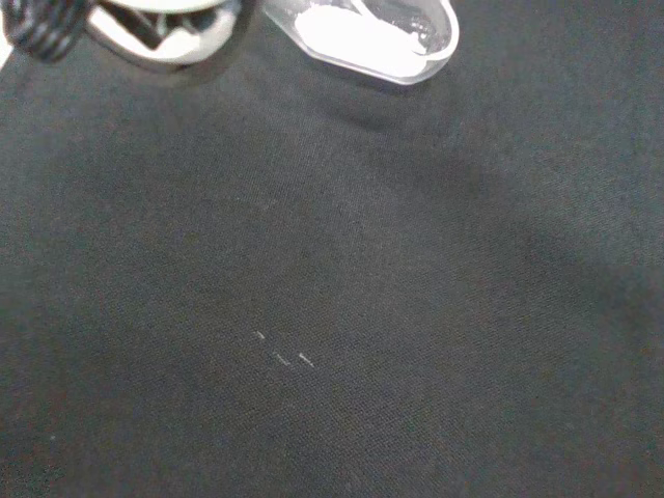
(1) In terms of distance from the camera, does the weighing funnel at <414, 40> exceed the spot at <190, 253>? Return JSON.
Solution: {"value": true}
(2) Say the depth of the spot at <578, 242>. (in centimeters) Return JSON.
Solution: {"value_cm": 20.5}
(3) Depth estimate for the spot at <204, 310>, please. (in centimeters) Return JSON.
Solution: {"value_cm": 17.8}
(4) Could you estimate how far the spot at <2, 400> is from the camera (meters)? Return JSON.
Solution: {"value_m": 0.160}
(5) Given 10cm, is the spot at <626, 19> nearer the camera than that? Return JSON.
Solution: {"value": false}
